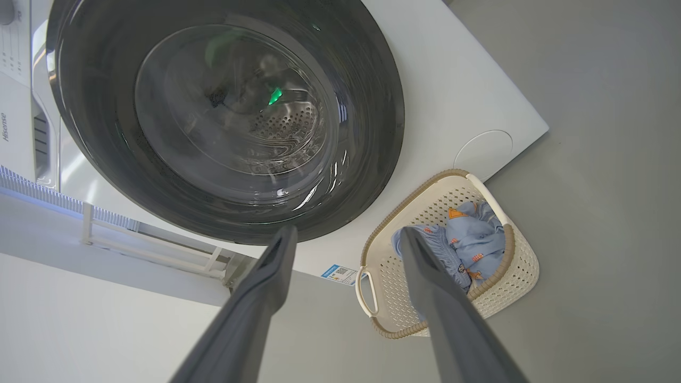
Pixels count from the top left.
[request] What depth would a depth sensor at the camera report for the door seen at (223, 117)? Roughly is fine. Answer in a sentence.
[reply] Measured from the camera, the door seen at (223, 117) is 434 millimetres away.
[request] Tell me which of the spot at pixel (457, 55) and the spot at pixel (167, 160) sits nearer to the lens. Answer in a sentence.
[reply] Comparing the spot at pixel (457, 55) with the spot at pixel (167, 160), the nearer to the camera is the spot at pixel (457, 55).
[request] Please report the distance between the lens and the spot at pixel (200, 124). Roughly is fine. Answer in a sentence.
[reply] The photo places the spot at pixel (200, 124) at a depth of 429 millimetres.
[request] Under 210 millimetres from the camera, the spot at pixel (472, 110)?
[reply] Nope
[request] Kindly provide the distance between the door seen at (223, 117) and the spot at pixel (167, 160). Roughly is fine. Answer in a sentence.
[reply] The spot at pixel (167, 160) lies at a distance from the door seen at (223, 117) of about 118 millimetres.
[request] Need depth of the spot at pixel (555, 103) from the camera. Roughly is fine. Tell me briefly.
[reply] The spot at pixel (555, 103) sits 478 millimetres from the camera.
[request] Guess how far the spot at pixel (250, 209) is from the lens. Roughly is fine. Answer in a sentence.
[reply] The range from the camera to the spot at pixel (250, 209) is 501 millimetres.
